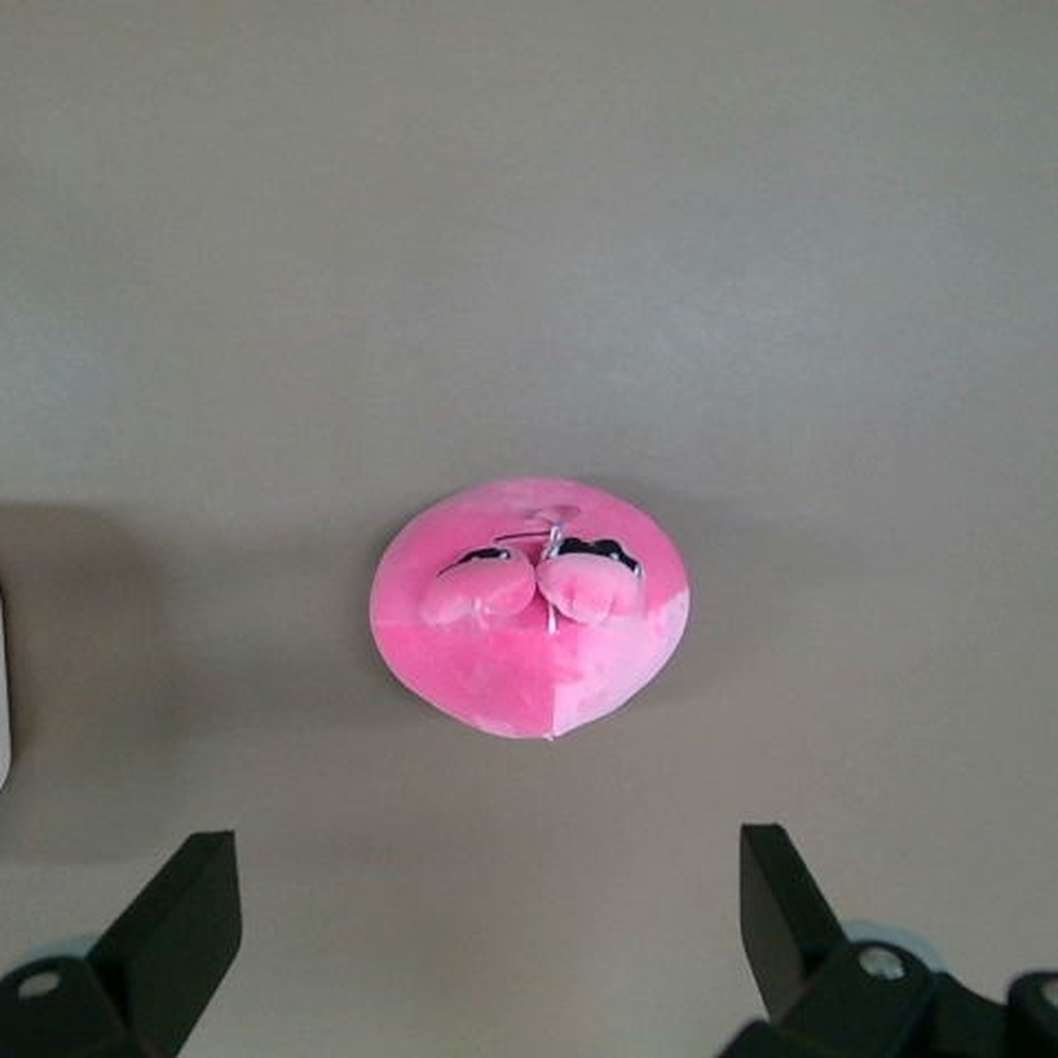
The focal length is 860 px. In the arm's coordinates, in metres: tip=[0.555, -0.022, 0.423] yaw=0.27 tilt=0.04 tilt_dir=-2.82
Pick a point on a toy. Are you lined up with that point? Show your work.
Toy: at (530, 600)
Spot straight below the gripper: (540, 592)
Gap right in the image ≈ -0.006 m
Gap up in the image ≈ -0.006 m
Image right, in the arm's axes = (cos(yaw), sin(yaw)) = (cos(0.27), sin(0.27)) = (0.964, 0.267)
Image up, in the arm's axes = (-sin(yaw), cos(yaw)) = (-0.267, 0.964)
Move = gap right * image right + gap up * image up = -0.006 * (0.964, 0.267) + (-0.006) * (-0.267, 0.964) = (-0.004, -0.007) m
Goal = tip + move = (0.555, -0.022) + (-0.004, -0.007) = (0.551, -0.029) m
Length of the move = sqrt((-0.004)^2 + (-0.007)^2) = 0.008 m
Lined up (within 0.02 m)? 0.008 < 0.02, so yes
